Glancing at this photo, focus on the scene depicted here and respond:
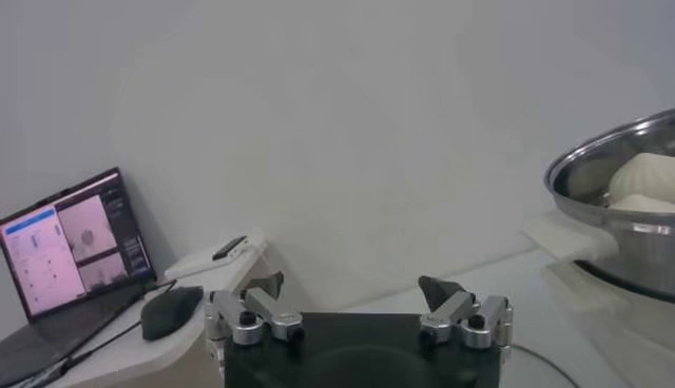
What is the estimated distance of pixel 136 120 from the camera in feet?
2.260

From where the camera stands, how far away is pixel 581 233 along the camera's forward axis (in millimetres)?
298

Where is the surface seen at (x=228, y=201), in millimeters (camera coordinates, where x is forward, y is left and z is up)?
(705, 225, -13)

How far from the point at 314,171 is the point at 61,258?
59.5 centimetres

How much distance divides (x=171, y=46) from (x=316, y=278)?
20.88 inches

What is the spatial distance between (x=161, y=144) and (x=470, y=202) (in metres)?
0.614

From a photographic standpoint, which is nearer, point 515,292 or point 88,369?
point 88,369

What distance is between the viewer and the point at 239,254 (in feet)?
2.125

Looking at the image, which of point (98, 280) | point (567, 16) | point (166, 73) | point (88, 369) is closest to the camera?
point (88, 369)

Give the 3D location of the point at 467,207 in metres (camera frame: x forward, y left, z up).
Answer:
(0.646, -0.240, -0.022)

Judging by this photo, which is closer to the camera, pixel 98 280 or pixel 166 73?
pixel 166 73

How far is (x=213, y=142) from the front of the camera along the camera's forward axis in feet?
2.227

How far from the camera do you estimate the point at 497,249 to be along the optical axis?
0.658m

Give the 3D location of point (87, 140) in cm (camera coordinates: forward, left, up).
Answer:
(71.4, 52.4, 11.3)

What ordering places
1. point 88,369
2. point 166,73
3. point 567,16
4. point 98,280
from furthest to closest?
point 98,280 → point 166,73 → point 567,16 → point 88,369

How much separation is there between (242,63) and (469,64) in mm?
403

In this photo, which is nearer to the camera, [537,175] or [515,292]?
[515,292]

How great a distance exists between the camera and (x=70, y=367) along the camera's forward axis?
463 mm

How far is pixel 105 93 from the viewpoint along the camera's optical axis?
0.683 metres

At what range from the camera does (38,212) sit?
751 millimetres

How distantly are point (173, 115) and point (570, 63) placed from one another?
71.5 centimetres

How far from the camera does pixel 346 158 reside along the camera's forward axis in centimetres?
65.3

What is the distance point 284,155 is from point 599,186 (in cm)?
49.4
